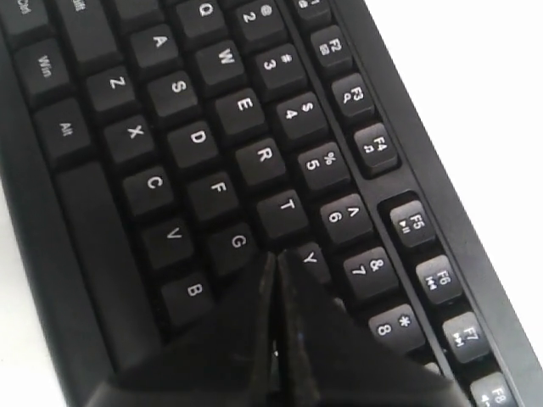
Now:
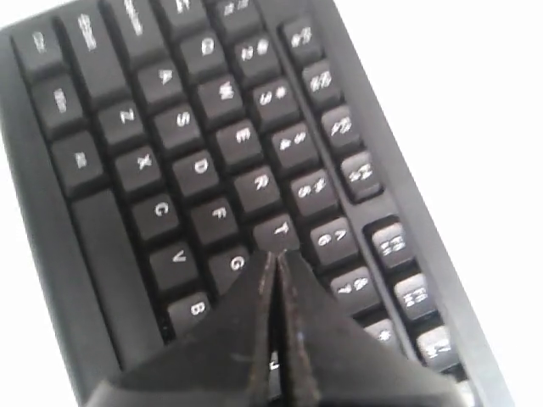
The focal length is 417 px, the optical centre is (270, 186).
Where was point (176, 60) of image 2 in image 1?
[171, 24]
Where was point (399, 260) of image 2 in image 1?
[419, 240]
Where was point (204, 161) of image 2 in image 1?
[201, 131]
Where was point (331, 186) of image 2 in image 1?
[342, 159]
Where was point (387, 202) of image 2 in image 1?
[405, 177]
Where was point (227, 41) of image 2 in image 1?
[228, 5]
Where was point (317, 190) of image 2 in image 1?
[327, 163]
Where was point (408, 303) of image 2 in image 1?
[431, 287]
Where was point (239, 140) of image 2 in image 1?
[241, 109]
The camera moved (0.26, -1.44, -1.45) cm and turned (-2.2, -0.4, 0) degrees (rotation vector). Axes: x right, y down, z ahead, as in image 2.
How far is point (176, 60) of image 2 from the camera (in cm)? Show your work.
In image 1: (171, 24)
Lens distortion: small
Without the rotation = (171, 24) rotated by (2.2, 0.4, 0) degrees = (173, 6)
Disparity in y = 6 - 60 = -54 px
Pixels from centre = 6 - 186 = -180 px
Depth = (focal length · move down - pixels from centre · move ahead) / disparity = (417 · (-1.44) - (-180) · (-1.45)) / (-54) = (-600.48 - 261) / (-54) = -861.48 / (-54) = 16.0 cm
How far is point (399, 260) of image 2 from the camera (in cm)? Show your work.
In image 1: (419, 240)
Lens distortion: small
Without the rotation = (419, 240) rotated by (2.2, 0.4, 0) degrees = (422, 224)
Disparity in y = 224 - 260 = -36 px
Pixels from centre = 224 - 186 = 38 px
Depth = (focal length · move down - pixels from centre · move ahead) / disparity = (417 · (-1.44) - 38 · (-1.45)) / (-36) = (-600.48 - (-55.1)) / (-36) = -545.38 / (-36) = 15.1 cm
